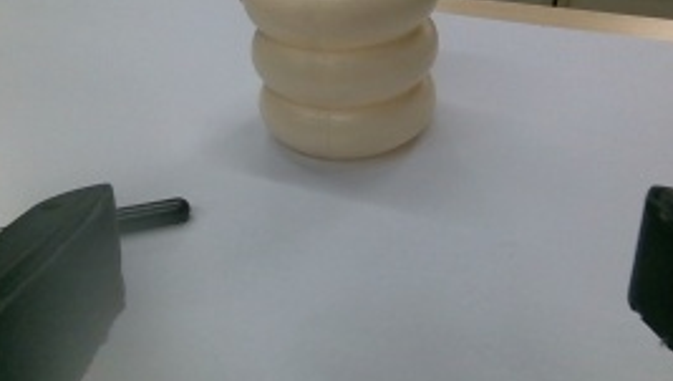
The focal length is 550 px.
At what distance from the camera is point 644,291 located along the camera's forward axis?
8.6 centimetres

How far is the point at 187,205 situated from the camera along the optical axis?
26.6 cm

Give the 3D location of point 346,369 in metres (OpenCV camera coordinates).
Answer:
(0.003, 0.064, 0.199)

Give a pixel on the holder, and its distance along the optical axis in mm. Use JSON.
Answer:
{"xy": [341, 51], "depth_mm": 259}

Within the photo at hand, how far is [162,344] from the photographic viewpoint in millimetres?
212

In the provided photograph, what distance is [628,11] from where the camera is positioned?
4.605 ft

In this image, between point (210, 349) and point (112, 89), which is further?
point (112, 89)

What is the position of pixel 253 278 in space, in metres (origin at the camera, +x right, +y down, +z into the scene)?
(-0.036, 0.038, 0.237)

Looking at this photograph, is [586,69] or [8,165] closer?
[8,165]

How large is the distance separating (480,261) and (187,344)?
0.409 ft

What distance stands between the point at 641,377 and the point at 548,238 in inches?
2.77

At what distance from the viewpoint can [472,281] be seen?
22.8 centimetres

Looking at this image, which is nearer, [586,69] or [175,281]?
[175,281]

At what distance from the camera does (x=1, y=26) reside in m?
0.511

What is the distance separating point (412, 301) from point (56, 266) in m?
0.172

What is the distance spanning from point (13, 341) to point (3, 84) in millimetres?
426

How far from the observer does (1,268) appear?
6.1 cm

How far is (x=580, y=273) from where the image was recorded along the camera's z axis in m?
0.228
